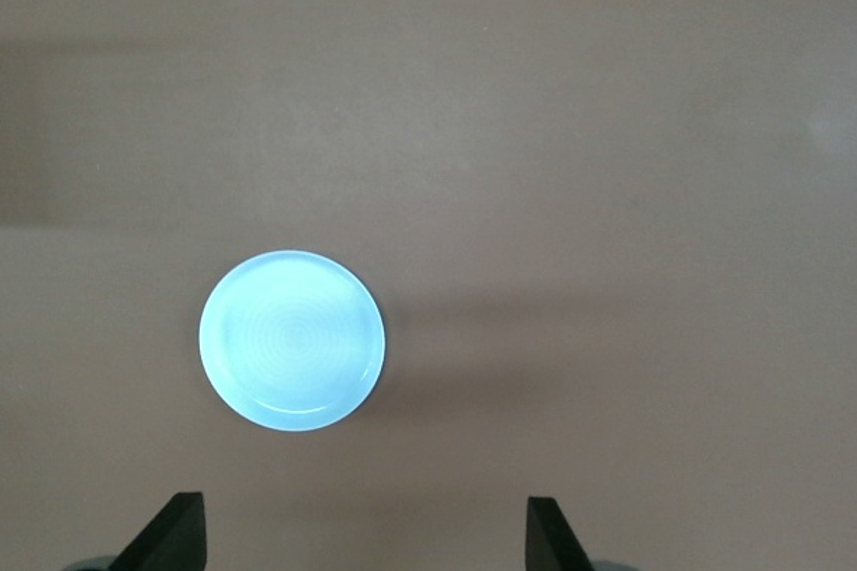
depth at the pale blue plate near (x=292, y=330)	55.8 centimetres
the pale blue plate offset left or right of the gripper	Left by 10.2 centimetres
